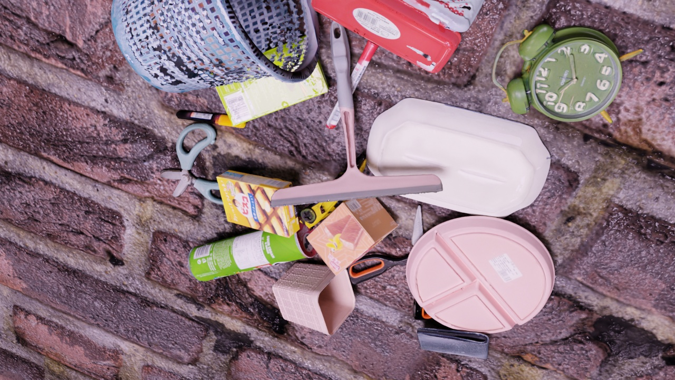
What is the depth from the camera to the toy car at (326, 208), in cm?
76.1
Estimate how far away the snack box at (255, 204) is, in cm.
78.7
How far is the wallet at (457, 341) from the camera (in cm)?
84.7
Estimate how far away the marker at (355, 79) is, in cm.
70.6
